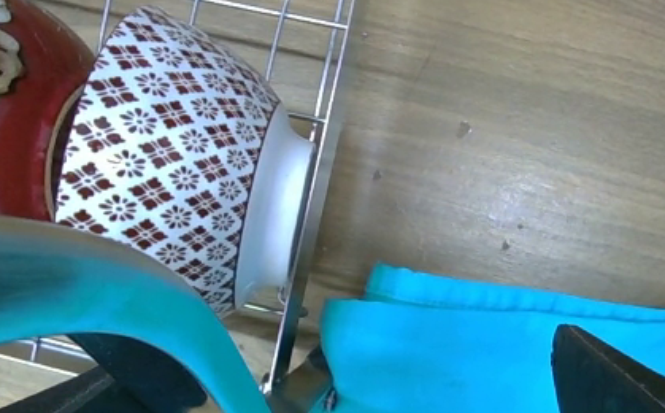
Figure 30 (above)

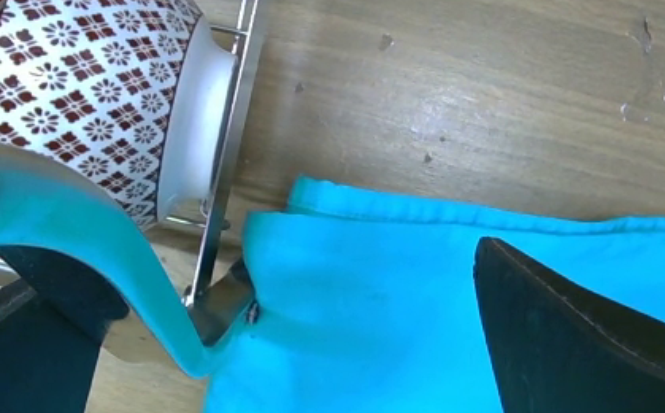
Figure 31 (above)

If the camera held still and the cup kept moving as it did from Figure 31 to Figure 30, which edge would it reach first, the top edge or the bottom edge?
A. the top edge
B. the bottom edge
B

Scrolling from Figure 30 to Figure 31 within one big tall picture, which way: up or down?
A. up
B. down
B

